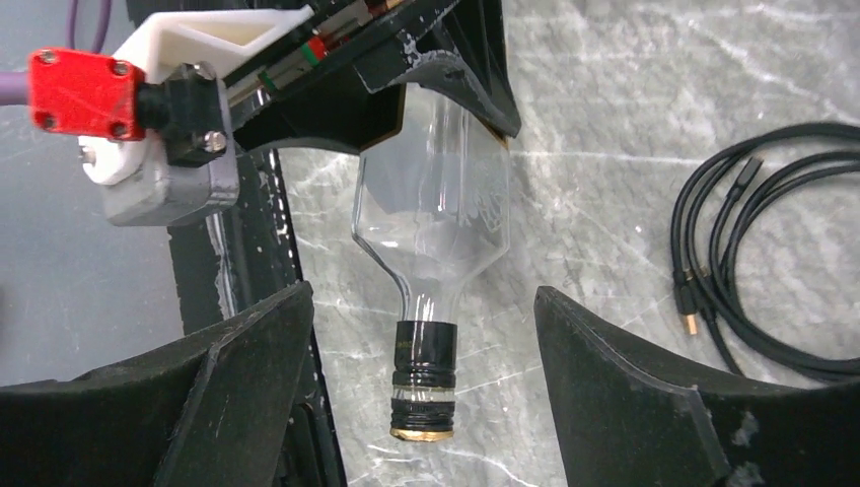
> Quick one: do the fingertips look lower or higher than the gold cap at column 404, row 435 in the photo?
higher
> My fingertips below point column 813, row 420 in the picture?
no
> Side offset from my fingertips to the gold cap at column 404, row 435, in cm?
0.9 to the left
